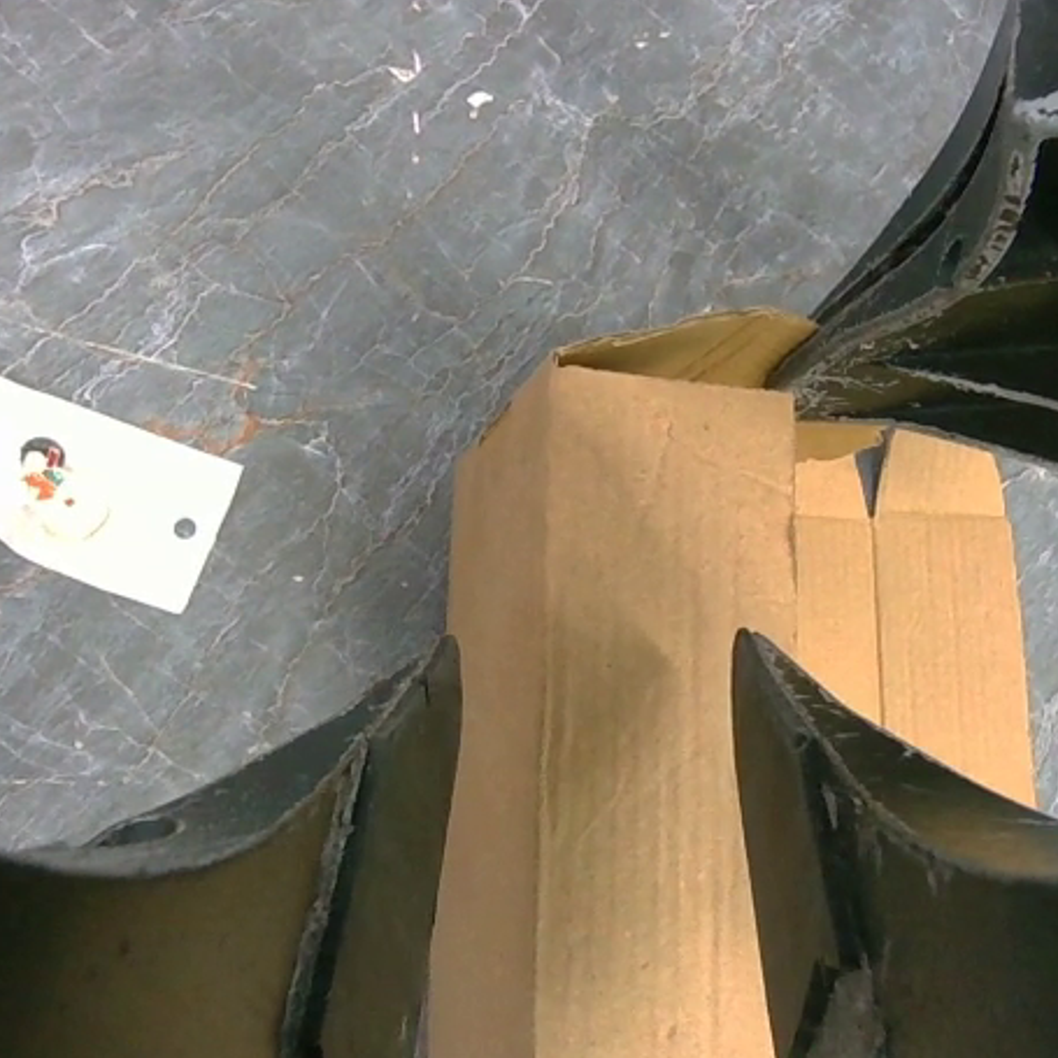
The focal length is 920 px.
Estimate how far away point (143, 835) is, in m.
0.07
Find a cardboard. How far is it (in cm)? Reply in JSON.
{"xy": [642, 517], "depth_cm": 17.3}
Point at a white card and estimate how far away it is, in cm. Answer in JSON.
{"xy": [161, 494], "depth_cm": 25.0}
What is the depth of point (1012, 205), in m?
0.12
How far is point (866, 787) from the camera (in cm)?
8.5
